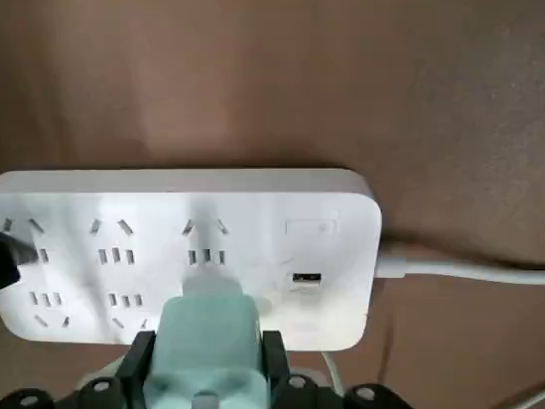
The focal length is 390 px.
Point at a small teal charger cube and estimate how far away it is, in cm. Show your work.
Pixel: (207, 352)
Endpoints: (152, 360), (261, 357)
Size in pixels = √((261 - 152)² + (360 - 357)²) = 109 px
Real size ≈ 3.7 cm
Distance = focal length × real size / size in pixels = 390 × 3.7 / 109 = 13.2 cm
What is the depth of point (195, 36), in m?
0.154
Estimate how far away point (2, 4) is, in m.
0.153
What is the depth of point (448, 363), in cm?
22.9
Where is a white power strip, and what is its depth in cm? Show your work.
Pixel: (119, 236)
Endpoints: (39, 259), (375, 259)
Size in pixels = 375 - 39 = 336 px
Real size ≈ 15.0 cm
Distance = focal length × real size / size in pixels = 390 × 15.0 / 336 = 17.4 cm
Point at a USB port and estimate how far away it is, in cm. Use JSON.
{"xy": [301, 278], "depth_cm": 17.0}
